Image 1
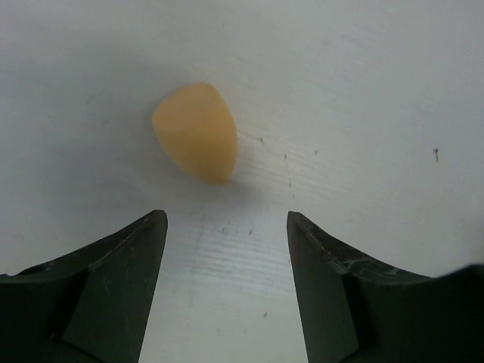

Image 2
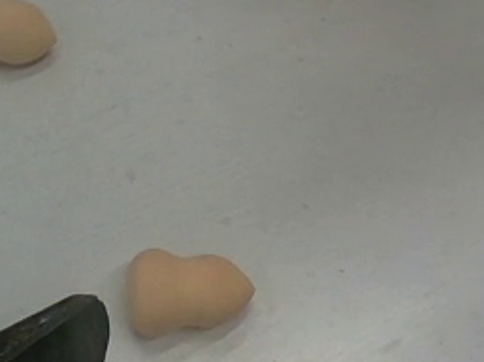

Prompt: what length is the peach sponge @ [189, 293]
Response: 5.6 cm end to end.

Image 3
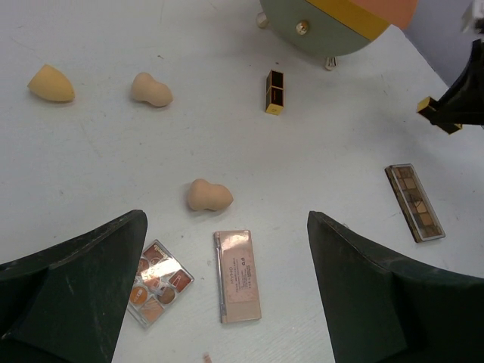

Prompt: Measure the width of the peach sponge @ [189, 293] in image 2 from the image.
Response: Close to 3.3 cm.

